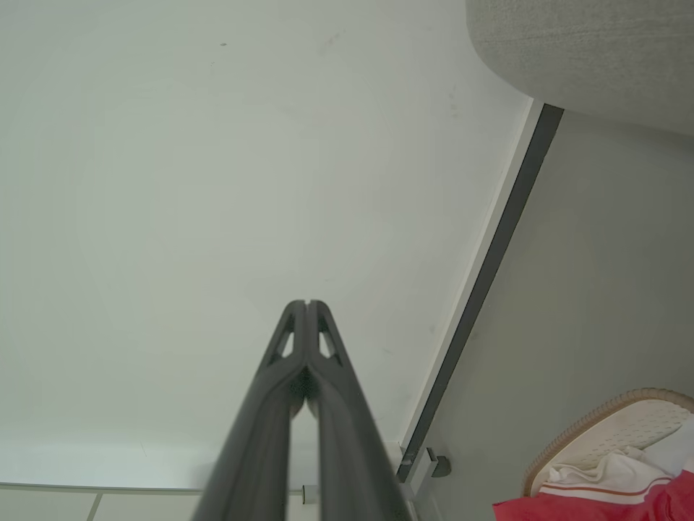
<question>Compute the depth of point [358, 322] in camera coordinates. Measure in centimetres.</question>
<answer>83.5 cm</answer>
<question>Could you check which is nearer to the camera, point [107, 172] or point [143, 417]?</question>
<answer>point [107, 172]</answer>
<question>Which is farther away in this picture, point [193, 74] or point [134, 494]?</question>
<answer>point [134, 494]</answer>
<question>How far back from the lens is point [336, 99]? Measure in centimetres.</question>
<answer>60.5 cm</answer>
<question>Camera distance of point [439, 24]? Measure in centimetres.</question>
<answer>58.0 cm</answer>
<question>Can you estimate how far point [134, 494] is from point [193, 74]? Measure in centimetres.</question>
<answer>85.5 cm</answer>
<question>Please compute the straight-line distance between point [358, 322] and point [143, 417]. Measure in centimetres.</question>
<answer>64.4 cm</answer>
